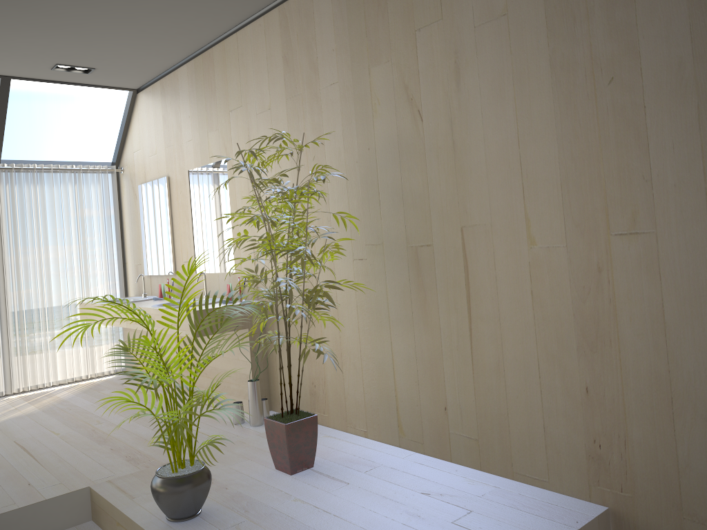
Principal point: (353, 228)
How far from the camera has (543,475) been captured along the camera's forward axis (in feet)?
8.72

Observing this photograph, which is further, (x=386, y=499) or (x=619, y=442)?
(x=386, y=499)

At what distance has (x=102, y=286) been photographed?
602 centimetres

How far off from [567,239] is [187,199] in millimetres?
3491

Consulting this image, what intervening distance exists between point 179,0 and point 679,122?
3029 mm

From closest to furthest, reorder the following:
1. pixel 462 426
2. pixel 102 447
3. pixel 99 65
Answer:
1. pixel 462 426
2. pixel 102 447
3. pixel 99 65

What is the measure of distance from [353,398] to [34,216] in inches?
150

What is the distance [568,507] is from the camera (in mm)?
2462

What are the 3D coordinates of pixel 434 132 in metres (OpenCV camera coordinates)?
(0.40, -0.48, 3.04)

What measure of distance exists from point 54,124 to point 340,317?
1388 cm

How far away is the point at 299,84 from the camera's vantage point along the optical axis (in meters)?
3.88

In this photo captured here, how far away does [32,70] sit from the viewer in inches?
198

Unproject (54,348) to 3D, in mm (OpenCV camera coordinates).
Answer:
(-2780, 1116, 5690)

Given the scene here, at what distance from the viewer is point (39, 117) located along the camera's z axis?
14.9 meters

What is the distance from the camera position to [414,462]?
10.2 feet

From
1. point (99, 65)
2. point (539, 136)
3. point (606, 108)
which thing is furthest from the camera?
point (99, 65)

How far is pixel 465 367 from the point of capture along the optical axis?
296cm

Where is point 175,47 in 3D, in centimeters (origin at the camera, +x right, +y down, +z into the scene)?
(-138, -140, 474)

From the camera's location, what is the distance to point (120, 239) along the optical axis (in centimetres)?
615

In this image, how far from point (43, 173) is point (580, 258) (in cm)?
506

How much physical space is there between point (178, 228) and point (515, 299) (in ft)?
11.3

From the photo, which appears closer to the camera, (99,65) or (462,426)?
(462,426)

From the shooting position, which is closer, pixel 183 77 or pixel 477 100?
pixel 477 100
